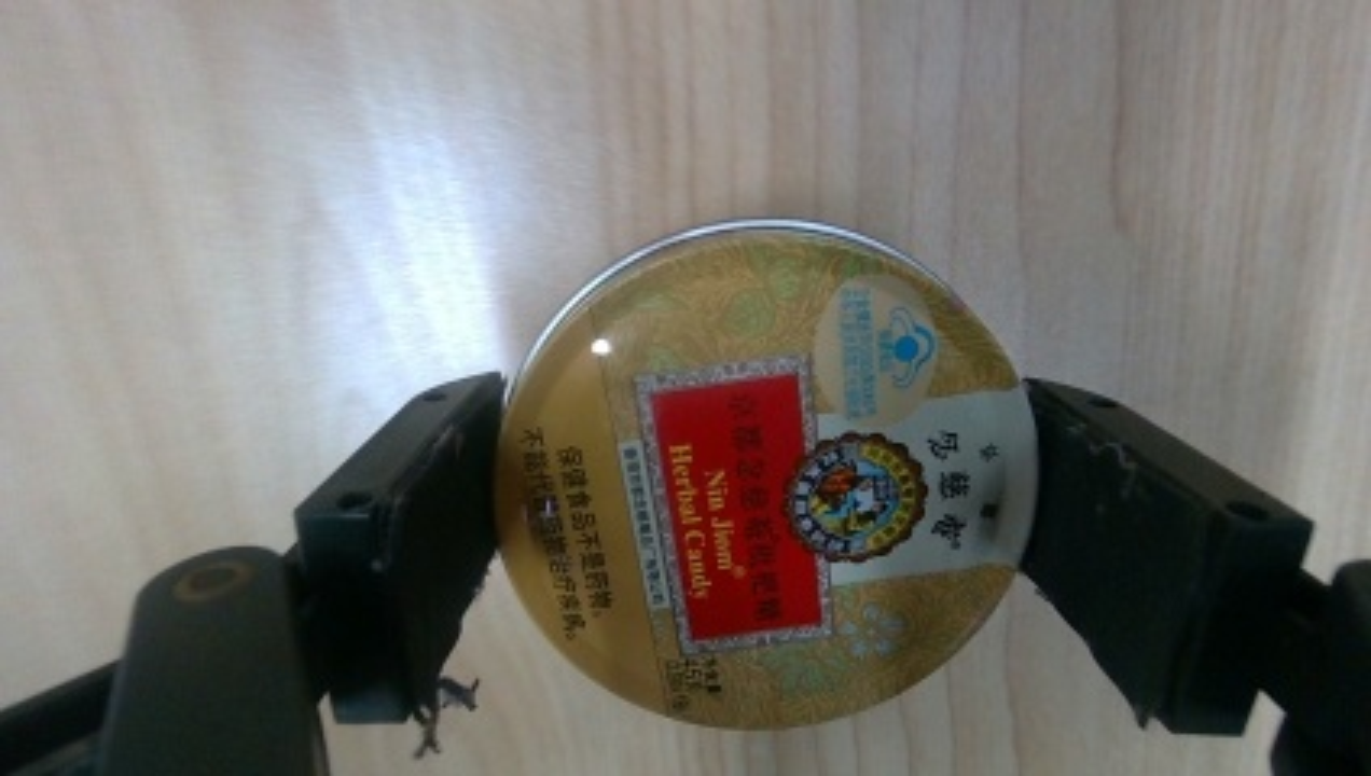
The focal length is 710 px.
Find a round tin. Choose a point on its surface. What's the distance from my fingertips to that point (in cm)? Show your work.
Where the fingertips would meet: pixel (739, 428), depth ≈ 11.2 cm
Round tin: pixel (767, 463), depth ≈ 8.2 cm
Forward = object depth - fingertip depth = 8.2 - 11.2 = -3.0 cm
Right of the fingertips ≈ 0.1 cm
Down from the fingertips ≈ 0.2 cm
Distance = √(forward² + right² + down²) = √((-3.0)² + 0.1² + 0.2²) = 3.0 cm
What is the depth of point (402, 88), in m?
0.105
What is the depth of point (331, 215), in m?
0.110
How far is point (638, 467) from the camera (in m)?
0.082
